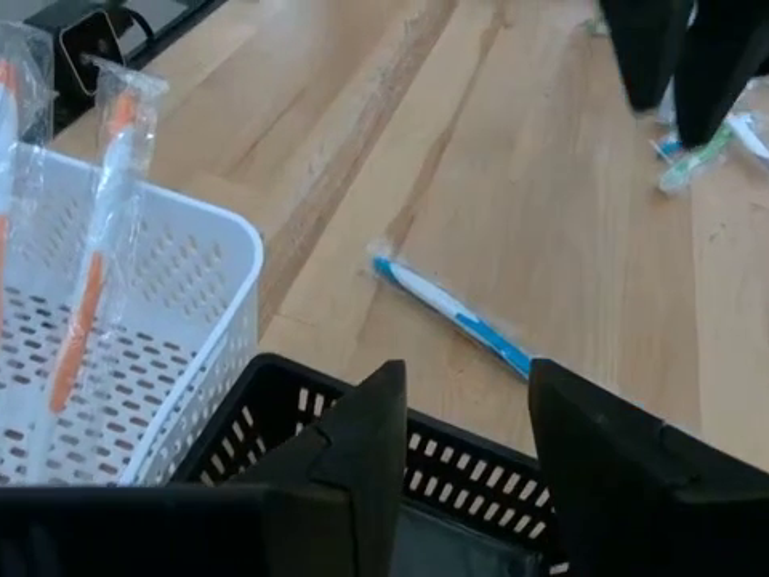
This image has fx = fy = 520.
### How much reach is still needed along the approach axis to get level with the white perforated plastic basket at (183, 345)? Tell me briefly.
131 mm in the pointing direction.

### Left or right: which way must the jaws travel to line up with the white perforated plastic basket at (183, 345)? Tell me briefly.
Left, as far as I can tell.

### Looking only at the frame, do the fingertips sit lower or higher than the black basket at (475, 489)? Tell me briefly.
In the frame, the fingertips appear higher than the black basket at (475, 489).

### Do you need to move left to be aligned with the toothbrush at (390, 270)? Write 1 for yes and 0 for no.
1

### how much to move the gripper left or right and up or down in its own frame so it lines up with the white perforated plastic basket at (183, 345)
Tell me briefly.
Move 125 mm to the left and 58 mm down.

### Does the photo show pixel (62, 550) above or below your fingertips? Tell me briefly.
In the photo, pixel (62, 550) is below the fingertips.

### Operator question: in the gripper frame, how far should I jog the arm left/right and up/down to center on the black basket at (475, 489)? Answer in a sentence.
The gripper should go 14 mm to the right and 95 mm down.

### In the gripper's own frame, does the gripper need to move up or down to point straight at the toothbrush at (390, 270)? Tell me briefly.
The gripper should go down.

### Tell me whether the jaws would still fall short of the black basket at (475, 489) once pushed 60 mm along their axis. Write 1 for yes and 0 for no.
1

